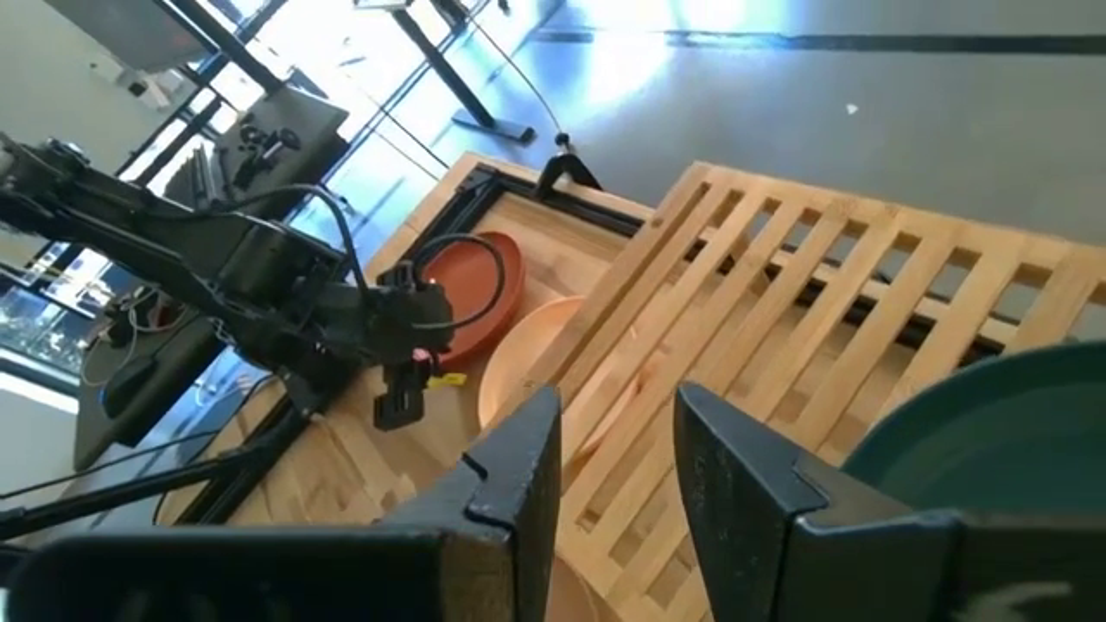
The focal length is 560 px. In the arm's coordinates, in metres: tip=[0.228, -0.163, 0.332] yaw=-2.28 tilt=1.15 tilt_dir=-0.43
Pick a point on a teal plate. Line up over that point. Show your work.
Teal plate: at (977, 451)
Spot straight below the gripper: (815, 605)
Offset right in the image ~ 0.071 m
Offset up in the image ~ 0.034 m
Image right, in the arm's axes = (cos(yaw), sin(yaw)) = (cos(-2.28), sin(-2.28)) = (-0.651, -0.759)
Image up, in the arm's axes = (-sin(yaw), cos(yaw)) = (0.759, -0.651)
Move = offset right * image right + offset up * image up = 0.071 * (-0.651, -0.759) + 0.034 * (0.759, -0.651) = (-0.020, -0.076) m
New position = tip + move = (0.228, -0.163) + (-0.020, -0.076) = (0.208, -0.239) m
Length of the move = sqrt((-0.020)**2 + (-0.076)**2) = 0.079 m
Lined up before moving (within 0.02 m)? 0.079 >= 0.02, so no
